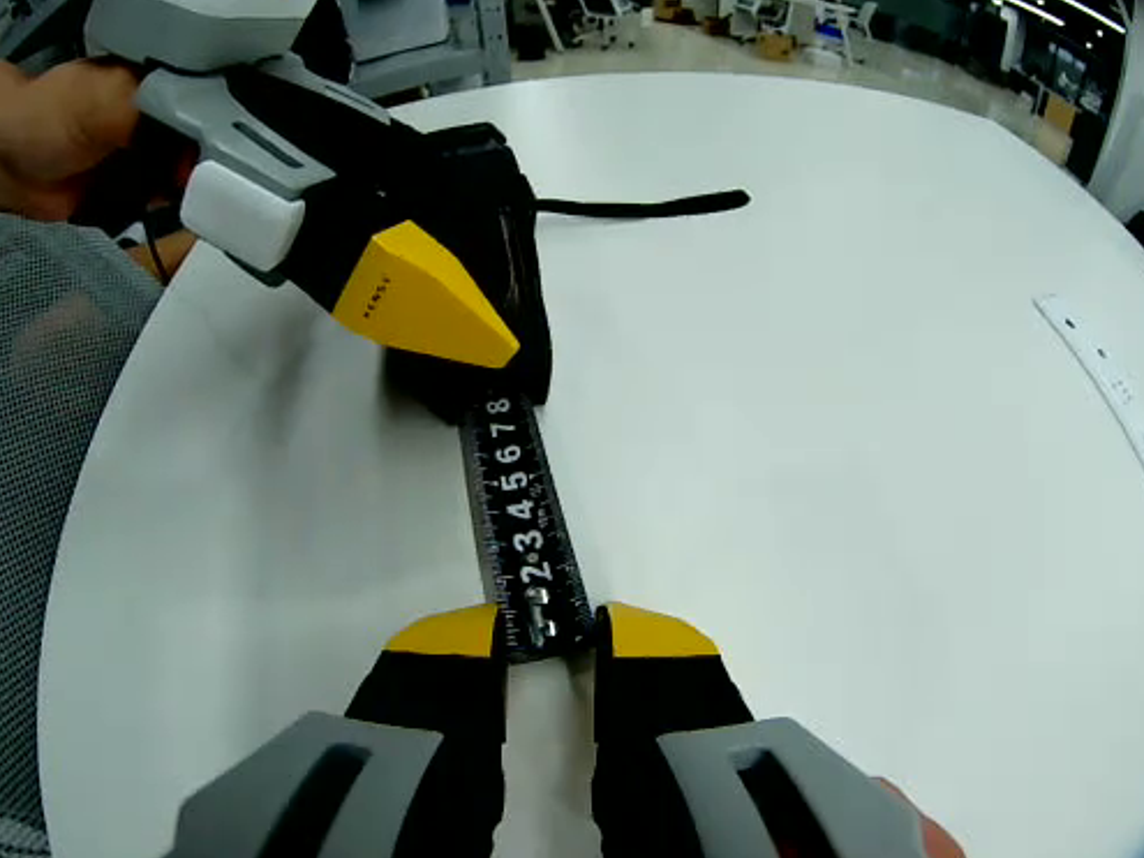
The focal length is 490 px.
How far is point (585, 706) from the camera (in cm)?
10.9
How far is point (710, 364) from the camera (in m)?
0.189
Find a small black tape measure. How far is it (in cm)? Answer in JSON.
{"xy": [525, 544], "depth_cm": 12.1}
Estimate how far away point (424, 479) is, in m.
0.161
